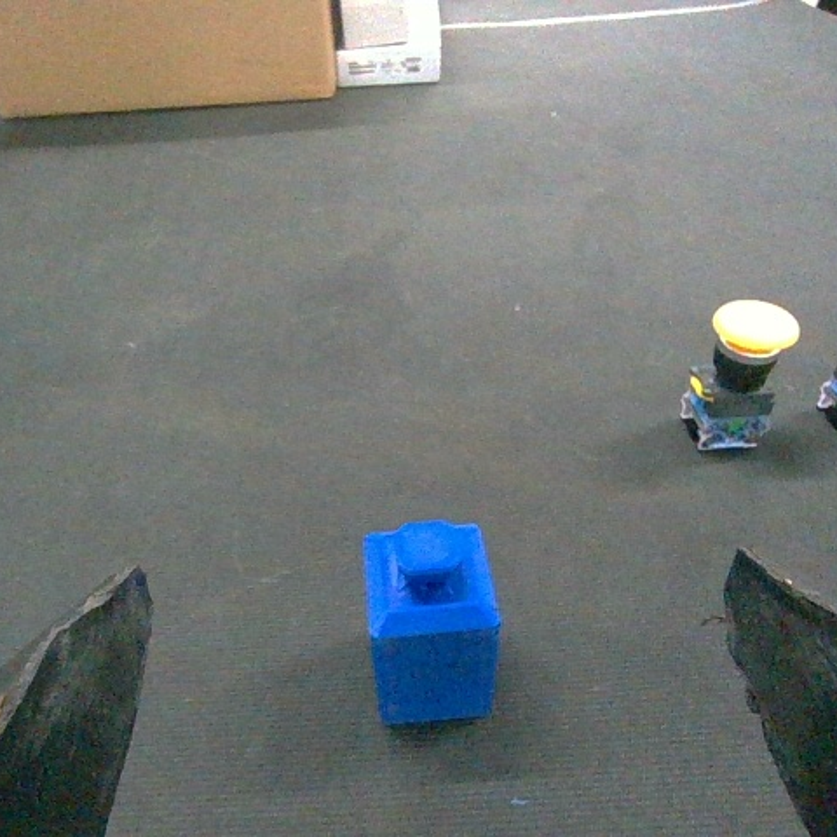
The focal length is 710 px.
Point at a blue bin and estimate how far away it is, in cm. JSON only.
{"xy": [431, 592], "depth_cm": 24.1}
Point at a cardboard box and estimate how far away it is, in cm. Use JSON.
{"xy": [412, 61], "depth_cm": 92.5}
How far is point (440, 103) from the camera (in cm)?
87.4
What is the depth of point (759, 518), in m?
0.346
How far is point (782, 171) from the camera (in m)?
0.663
